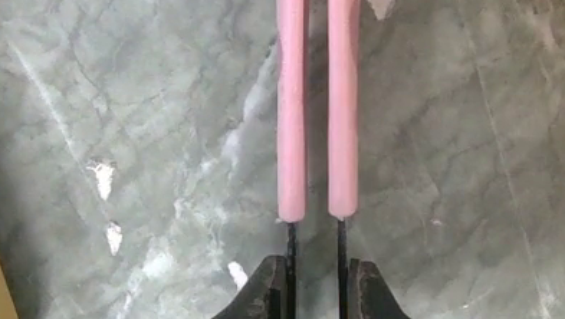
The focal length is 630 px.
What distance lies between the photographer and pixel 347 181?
0.14 m

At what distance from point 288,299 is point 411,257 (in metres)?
0.03

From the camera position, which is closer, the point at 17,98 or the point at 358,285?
the point at 358,285

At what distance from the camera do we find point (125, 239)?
156mm

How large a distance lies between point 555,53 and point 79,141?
0.365 ft

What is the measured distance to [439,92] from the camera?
0.460 feet

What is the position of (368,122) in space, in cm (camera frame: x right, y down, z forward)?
(2.0, -0.8, 14.3)

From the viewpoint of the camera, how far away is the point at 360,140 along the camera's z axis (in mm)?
144

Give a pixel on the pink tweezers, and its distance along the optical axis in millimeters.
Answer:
(289,42), 137 millimeters

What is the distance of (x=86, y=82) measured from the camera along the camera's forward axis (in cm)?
15.0

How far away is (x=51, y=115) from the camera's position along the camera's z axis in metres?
0.15

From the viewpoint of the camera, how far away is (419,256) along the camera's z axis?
0.15 meters

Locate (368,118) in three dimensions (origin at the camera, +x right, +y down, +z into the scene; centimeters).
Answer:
(2.0, -0.9, 14.3)

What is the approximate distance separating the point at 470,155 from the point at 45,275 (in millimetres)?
108

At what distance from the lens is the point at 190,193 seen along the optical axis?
0.15 metres

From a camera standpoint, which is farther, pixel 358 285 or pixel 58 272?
pixel 58 272

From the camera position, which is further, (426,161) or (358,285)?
(426,161)
